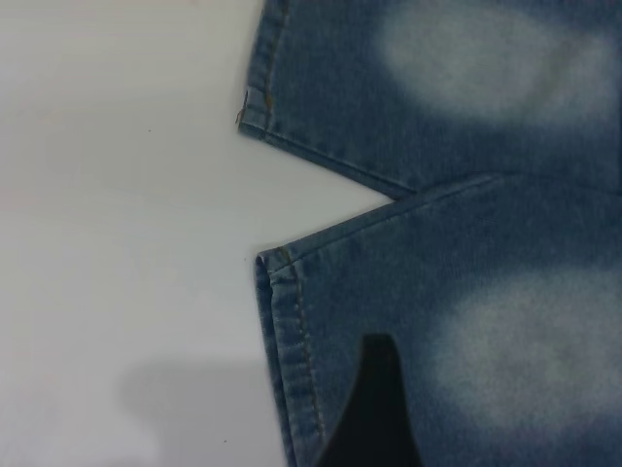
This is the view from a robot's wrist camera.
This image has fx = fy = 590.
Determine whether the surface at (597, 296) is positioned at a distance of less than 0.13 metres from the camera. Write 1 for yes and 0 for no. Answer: 0
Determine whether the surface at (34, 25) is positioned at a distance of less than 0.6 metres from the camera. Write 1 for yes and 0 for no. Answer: 1
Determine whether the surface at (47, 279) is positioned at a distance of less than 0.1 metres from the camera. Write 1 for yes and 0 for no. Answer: 0
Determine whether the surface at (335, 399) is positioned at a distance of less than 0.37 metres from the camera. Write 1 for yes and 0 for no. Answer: 1
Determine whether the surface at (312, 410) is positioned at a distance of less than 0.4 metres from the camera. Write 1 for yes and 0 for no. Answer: 1
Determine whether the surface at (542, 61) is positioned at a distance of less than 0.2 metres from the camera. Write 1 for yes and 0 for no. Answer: 0
